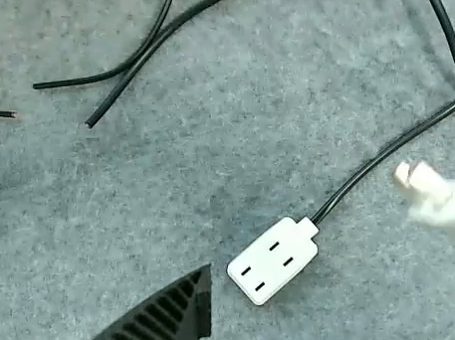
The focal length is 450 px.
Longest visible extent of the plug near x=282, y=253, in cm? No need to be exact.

6

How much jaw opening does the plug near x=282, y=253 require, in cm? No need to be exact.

3

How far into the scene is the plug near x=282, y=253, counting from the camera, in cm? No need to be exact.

26

